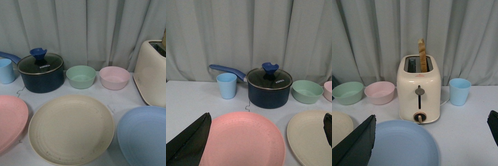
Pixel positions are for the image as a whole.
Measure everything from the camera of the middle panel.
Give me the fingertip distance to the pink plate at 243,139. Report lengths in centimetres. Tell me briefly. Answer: Looks like 31.1 cm.
